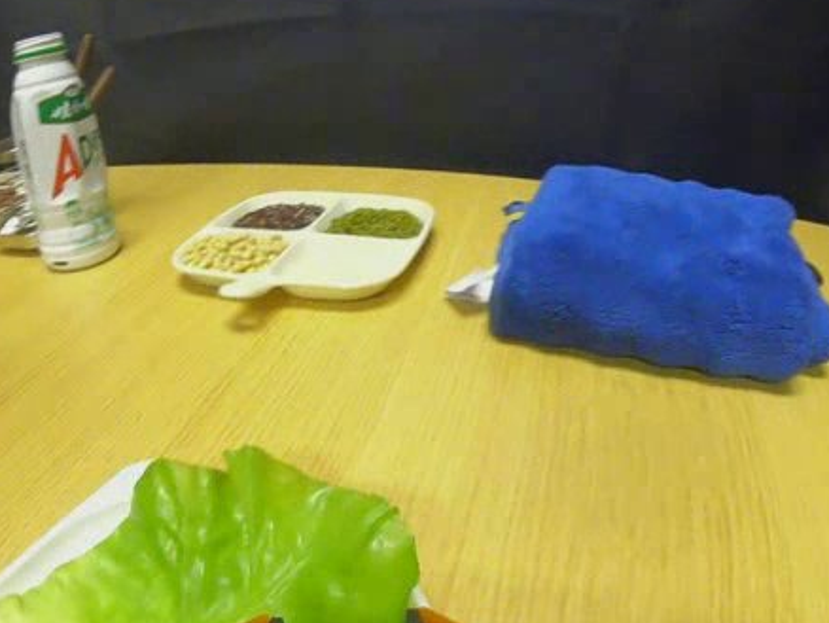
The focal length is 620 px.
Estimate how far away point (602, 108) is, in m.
0.60
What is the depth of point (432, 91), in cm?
63.7
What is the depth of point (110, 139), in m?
0.76
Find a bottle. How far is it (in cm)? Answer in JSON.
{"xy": [63, 152], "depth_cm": 39.4}
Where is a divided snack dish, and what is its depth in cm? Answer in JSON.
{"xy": [335, 266], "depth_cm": 40.1}
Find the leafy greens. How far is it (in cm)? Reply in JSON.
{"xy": [205, 578], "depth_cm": 15.5}
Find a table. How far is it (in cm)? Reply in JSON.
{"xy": [669, 538], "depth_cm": 19.9}
